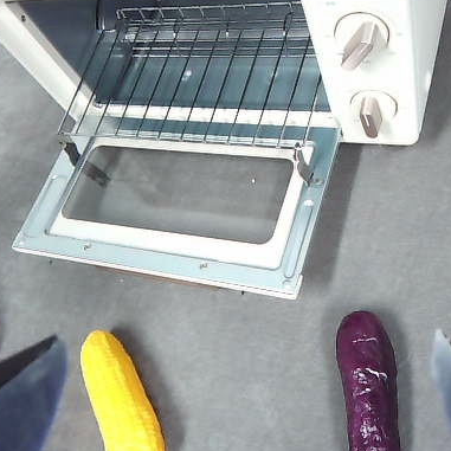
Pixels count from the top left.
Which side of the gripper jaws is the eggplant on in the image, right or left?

right

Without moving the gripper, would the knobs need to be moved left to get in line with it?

Yes

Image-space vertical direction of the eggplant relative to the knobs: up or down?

down

